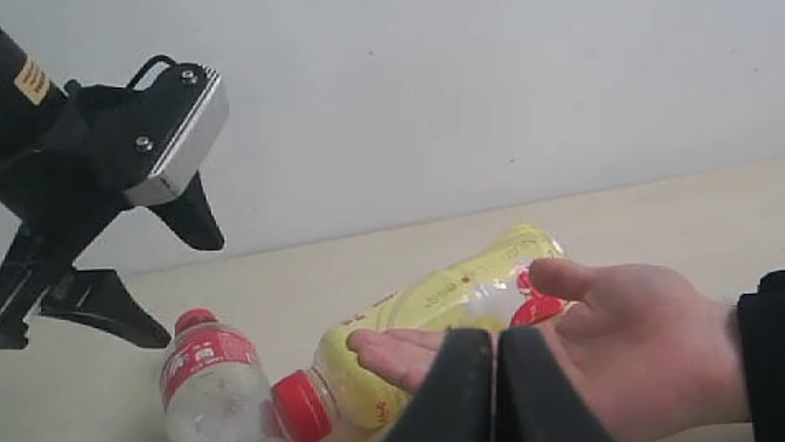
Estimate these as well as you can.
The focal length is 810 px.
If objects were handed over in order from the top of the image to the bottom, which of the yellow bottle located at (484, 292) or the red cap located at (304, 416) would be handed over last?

the red cap

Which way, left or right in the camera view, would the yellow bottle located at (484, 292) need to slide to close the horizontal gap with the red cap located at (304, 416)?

left

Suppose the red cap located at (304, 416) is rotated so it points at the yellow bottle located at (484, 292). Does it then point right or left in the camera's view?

right

